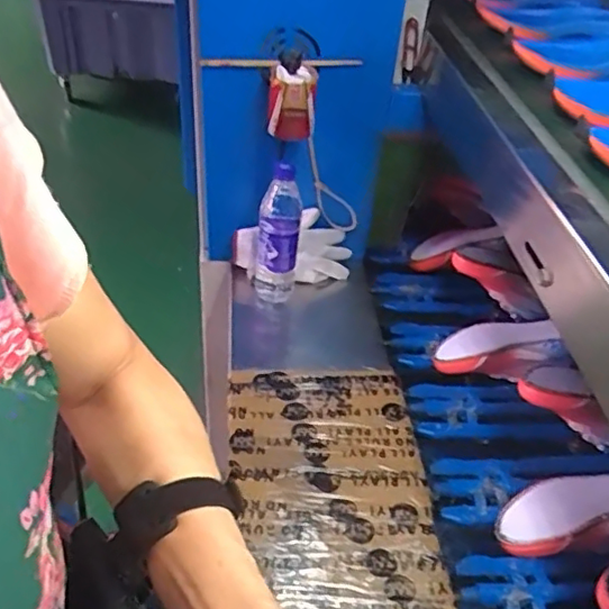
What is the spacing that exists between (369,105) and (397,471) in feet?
1.80

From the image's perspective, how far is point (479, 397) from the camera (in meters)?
0.95

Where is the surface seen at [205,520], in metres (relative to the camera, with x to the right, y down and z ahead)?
(-0.055, 0.121, 0.349)

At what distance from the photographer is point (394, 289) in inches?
44.32

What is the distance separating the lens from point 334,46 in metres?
0.97

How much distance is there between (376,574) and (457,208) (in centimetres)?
78.1

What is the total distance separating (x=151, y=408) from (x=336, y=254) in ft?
2.34

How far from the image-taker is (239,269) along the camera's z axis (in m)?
1.08

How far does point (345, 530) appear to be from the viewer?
28.19 inches

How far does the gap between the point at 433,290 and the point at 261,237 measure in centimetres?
34.5

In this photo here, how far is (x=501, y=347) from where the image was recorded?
94.2 centimetres

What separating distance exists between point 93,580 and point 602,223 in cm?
48.3

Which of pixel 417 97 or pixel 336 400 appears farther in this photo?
pixel 417 97

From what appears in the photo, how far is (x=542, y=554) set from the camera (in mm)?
731

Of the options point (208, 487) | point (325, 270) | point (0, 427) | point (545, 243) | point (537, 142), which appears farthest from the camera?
point (325, 270)

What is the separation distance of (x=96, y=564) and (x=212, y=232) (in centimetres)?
77.3

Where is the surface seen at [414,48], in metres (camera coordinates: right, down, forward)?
(0.161, -0.374, 0.956)

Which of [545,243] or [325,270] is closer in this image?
[545,243]

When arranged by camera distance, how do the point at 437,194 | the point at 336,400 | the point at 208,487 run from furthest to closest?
the point at 437,194 > the point at 336,400 > the point at 208,487

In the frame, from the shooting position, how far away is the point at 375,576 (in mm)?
673

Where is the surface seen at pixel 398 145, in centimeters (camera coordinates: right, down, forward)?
(14.6, -24.7, 100.7)

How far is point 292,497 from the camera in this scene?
2.443ft

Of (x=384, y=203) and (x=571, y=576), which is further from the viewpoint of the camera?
(x=384, y=203)
